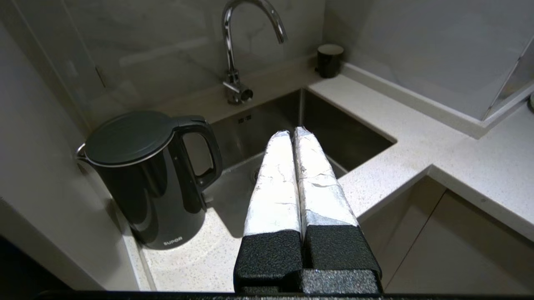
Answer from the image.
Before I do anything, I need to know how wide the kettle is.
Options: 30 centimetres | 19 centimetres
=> 19 centimetres
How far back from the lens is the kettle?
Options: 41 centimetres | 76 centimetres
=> 41 centimetres
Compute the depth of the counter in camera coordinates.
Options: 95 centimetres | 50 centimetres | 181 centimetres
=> 50 centimetres
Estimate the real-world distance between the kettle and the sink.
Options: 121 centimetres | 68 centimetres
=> 68 centimetres
